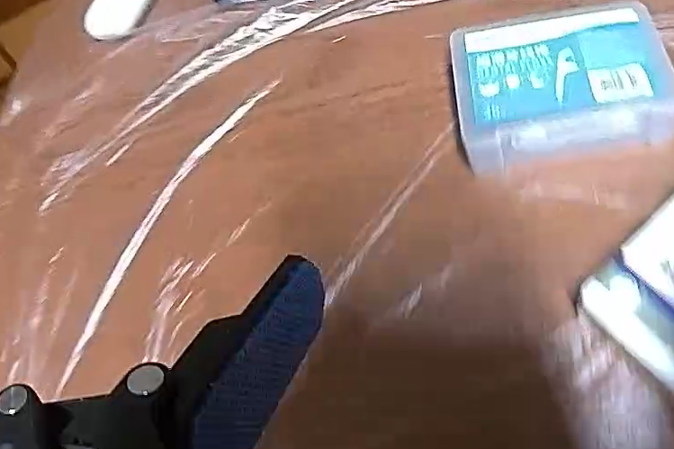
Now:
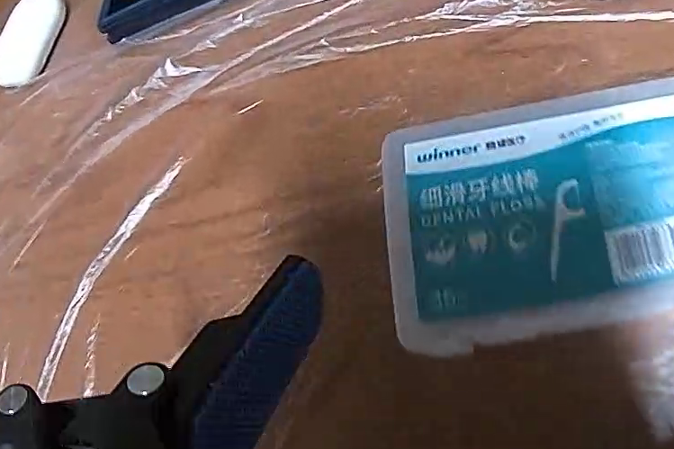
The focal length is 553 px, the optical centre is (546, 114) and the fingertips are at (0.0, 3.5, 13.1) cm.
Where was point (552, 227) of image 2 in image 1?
[557, 74]
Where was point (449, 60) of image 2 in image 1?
[484, 9]
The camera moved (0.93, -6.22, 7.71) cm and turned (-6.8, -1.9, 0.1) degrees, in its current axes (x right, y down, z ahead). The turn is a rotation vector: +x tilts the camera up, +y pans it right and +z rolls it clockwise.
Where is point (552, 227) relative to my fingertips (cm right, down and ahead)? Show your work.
In image 1: (557, 74)
Lens distortion: small
With the camera's turn undone = (557, 74) rotated by (6.8, 1.9, -0.1) degrees = (576, 7)
Shift in y = 7 - 227 = -220 px
Pixels from centre = 7 - 114 = -107 px
Depth = (focal length * move down - pixels from centre * move ahead) / shift = (553 * (-6.22) - (-107) * 7.71) / (-220) = (-3439.66 - (-824.97)) / (-220) = -2614.69 / (-220) = 11.9 cm
Right of the camera = (x - centre x) * depth / focal length = (552 - 546) * 11.9 / 553 = 0.1 cm
Down from the camera = (y - centre y) * depth / focal length = (227 - 114) * 11.9 / 553 = 2.4 cm
Offset = (right, down, depth) - fingertips = (0.1, 2.4, 11.9) - (0.0, 3.5, 13.1) = (0.1, -1.1, -1.2) cm
Between the fingers? maybe
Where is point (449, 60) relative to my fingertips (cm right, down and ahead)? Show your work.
In image 1: (484, 9)
Lens distortion: small
With the camera's turn undone = (484, 9) rotated by (6.8, 1.9, -0.1) degrees = (501, -60)
Shift in y = -60 - 60 = -120 px
Pixels from centre = -60 - 114 = -174 px
Depth = (focal length * move down - pixels from centre * move ahead) / shift = (553 * (-6.22) - (-174) * 7.71) / (-120) = (-3439.66 - (-1341.54)) / (-120) = -2098.12 / (-120) = 17.5 cm
Right of the camera = (x - centre x) * depth / focal length = (449 - 546) * 17.5 / 553 = -3.1 cm
Down from the camera = (y - centre y) * depth / focal length = (60 - 114) * 17.5 / 553 = -1.7 cm
Offset = (right, down, depth) - fingertips = (-3.1, -1.7, 17.5) - (0.0, 3.5, 13.1) = (-3.1, -5.2, 4.4) cm
Between the fingers? no
